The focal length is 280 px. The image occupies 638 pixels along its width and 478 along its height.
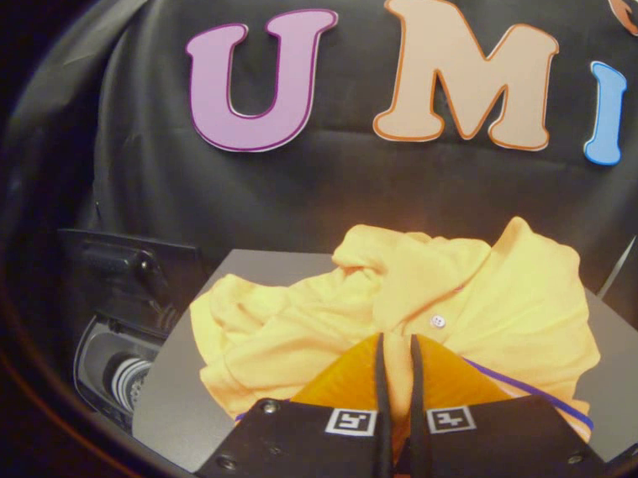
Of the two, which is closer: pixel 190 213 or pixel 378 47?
pixel 378 47

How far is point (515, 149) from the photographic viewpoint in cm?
36.4

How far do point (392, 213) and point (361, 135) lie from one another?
6.67 inches

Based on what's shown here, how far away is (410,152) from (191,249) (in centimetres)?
36.6

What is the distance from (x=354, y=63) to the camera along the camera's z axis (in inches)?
13.77

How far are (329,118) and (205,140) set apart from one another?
0.25 metres

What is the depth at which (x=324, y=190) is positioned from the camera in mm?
482

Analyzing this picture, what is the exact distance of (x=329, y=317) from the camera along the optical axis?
6.56 inches

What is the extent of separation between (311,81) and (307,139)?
0.374 ft

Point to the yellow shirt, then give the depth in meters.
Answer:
(397,306), 0.167 meters

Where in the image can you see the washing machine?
(111, 365)

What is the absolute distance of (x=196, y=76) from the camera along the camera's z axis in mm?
407

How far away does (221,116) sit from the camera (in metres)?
0.45

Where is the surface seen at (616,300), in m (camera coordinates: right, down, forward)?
(0.876, 0.253, 0.447)

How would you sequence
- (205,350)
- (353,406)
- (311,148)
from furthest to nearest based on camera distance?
(311,148)
(205,350)
(353,406)

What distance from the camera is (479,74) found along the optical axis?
0.31 m

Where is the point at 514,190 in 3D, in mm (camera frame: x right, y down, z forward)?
(353, -103, 406)

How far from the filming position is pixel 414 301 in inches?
6.54

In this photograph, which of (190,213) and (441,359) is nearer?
(441,359)
